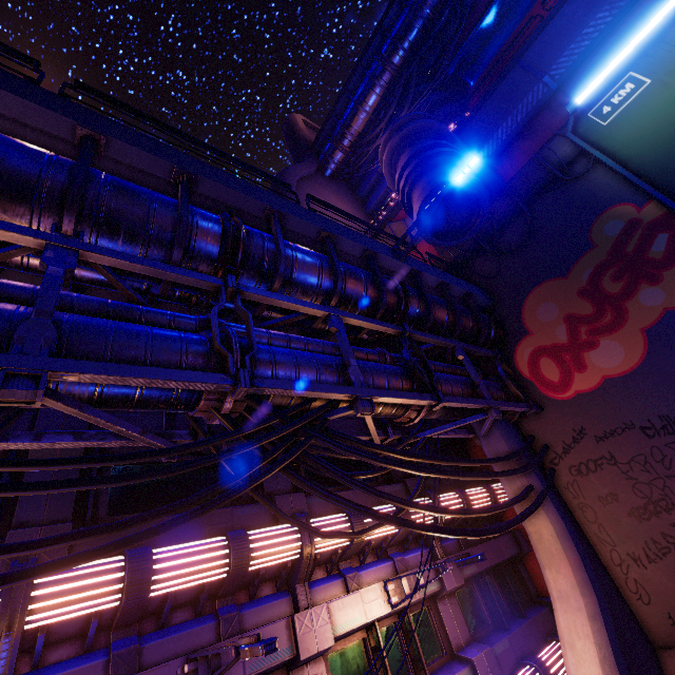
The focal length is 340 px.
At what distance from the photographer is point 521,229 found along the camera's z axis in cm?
1330

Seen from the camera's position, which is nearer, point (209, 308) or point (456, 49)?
point (209, 308)

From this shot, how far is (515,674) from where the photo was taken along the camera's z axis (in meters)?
9.33

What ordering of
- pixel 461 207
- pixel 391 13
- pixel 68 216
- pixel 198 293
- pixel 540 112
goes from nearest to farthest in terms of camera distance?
1. pixel 68 216
2. pixel 198 293
3. pixel 461 207
4. pixel 540 112
5. pixel 391 13

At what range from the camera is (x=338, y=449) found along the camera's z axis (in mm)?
6266

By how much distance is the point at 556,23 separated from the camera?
1505 centimetres

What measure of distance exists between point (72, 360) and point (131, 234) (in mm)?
2606

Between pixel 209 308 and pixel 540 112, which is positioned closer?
pixel 209 308

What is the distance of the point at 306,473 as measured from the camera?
34.6ft

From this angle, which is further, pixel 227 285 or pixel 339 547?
pixel 339 547

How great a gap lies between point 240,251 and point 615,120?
41.6ft

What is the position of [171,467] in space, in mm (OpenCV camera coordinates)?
(-2109, 1654, 4285)

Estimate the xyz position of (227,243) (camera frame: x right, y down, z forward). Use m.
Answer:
(-2.13, -1.82, 6.52)

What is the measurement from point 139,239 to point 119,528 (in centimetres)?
439

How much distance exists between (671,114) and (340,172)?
3168cm

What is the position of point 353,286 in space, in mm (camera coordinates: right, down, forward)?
(413, -1293, 8531)

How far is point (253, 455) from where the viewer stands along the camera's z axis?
9.33 metres

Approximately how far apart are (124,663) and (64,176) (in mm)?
8030

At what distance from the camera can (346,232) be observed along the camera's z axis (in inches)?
364

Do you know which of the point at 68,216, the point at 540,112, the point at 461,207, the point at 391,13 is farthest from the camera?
the point at 391,13

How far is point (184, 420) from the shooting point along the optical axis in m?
8.65

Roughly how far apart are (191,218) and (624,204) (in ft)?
42.2

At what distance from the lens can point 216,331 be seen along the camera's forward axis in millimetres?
5566
